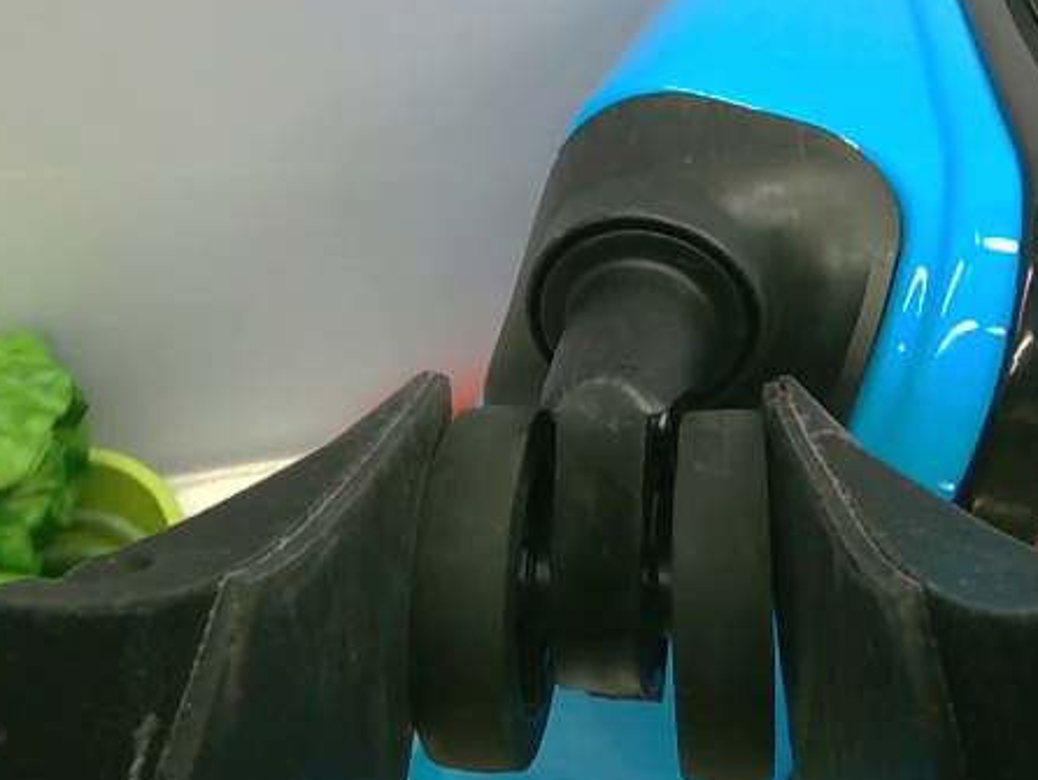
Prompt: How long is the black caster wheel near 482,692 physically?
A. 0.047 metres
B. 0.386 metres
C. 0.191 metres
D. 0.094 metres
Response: A

